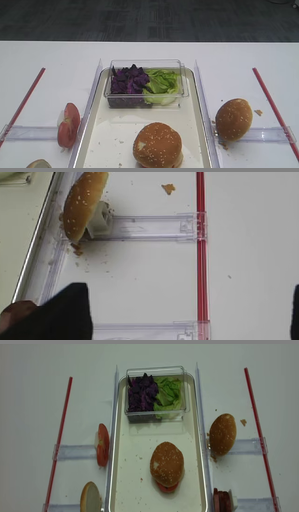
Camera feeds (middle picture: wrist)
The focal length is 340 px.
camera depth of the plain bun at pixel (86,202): 33.4 centimetres.
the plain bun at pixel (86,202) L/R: Left.
